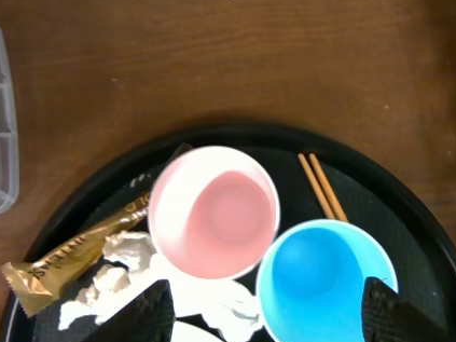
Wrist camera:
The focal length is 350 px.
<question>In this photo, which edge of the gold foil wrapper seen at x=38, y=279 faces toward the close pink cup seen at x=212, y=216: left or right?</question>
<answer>right</answer>
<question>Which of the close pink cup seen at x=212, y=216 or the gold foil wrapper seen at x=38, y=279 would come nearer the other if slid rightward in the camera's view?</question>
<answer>the gold foil wrapper</answer>
